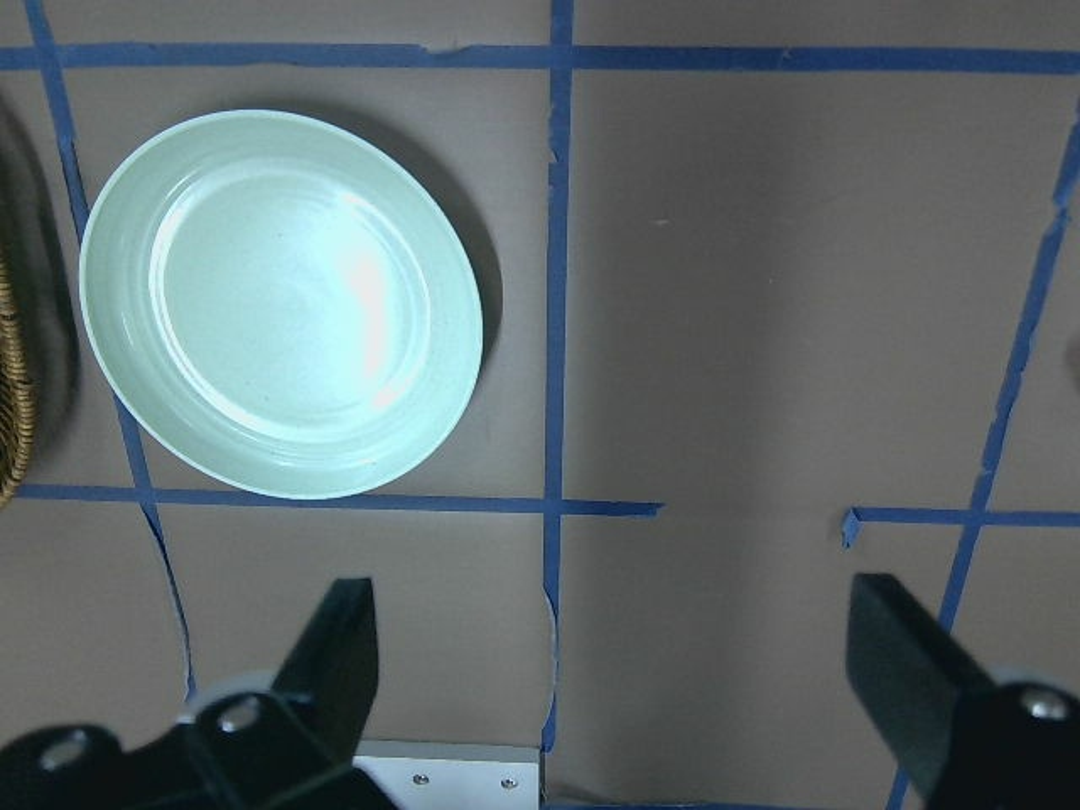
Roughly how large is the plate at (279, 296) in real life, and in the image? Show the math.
True size ≈ 19.5 cm
Opposite edges: (131, 155), (429, 453)
Size in the image = sqrt((429 - 131)^2 + (453 - 155)^2) = 421 px
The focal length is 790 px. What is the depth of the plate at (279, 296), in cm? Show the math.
Depth = focal length * true size / size in the image = 790 * 19.5 / 421 = 36.6 cm
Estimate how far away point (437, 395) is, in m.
0.406
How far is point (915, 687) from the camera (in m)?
0.117
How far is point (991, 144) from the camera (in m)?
0.362
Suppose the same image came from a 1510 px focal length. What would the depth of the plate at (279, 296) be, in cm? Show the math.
Depth = focal length * true size / size in the image = 1510 * 19.5 / 421 = 69.9 cm
